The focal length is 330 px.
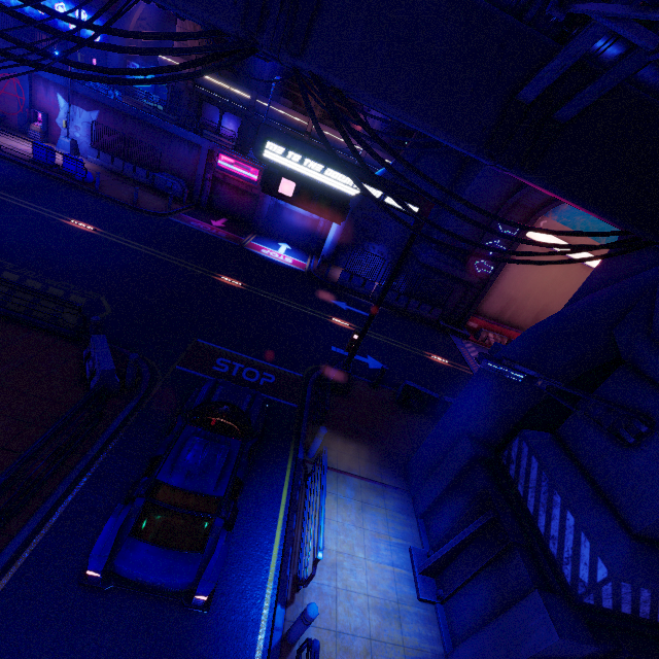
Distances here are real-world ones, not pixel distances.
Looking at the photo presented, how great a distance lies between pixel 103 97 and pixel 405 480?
30.5m

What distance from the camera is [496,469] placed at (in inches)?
301

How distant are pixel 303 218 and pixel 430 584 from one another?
994 inches

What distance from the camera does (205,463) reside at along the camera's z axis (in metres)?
6.15

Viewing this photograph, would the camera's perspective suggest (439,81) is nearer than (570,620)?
No

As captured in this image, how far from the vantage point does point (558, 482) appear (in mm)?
6242

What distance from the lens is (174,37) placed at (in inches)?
239

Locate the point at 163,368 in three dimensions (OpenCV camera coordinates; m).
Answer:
(-5.21, 1.21, 10.32)

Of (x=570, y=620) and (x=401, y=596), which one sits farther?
(x=401, y=596)

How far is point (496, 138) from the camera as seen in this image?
6.43m

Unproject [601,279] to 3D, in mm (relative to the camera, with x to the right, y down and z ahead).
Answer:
(7801, -1430, 9438)

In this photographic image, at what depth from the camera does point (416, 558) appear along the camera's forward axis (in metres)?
7.88

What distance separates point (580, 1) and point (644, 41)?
91 centimetres

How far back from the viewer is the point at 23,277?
11.4 metres

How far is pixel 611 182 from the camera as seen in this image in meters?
6.80

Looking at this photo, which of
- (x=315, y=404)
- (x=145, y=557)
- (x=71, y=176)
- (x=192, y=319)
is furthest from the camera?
(x=71, y=176)

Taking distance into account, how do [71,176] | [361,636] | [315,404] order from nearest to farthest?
[361,636] → [315,404] → [71,176]

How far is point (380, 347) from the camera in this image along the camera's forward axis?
17.5 metres

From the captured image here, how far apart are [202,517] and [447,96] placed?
28.8 ft

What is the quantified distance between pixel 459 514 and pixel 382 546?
1997 mm

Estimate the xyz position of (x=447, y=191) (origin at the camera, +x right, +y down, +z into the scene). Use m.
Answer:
(2.55, -3.00, 7.13)

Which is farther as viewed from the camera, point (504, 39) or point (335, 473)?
point (335, 473)

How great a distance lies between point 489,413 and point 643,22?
7696 millimetres
